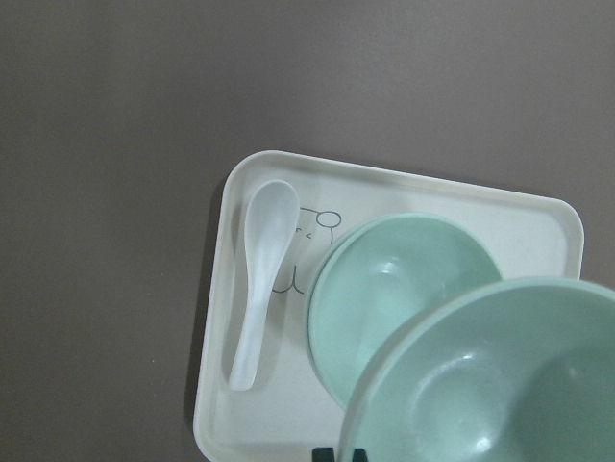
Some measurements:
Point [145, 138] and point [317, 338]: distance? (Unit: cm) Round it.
Looks like 17 cm.
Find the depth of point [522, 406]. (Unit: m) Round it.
Depth: 0.22 m.
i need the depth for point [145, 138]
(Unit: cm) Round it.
It's 29 cm away.
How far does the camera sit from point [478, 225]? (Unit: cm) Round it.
Estimated at 37 cm.
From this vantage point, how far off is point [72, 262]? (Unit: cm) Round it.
The depth is 28 cm.
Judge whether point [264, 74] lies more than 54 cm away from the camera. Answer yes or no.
no
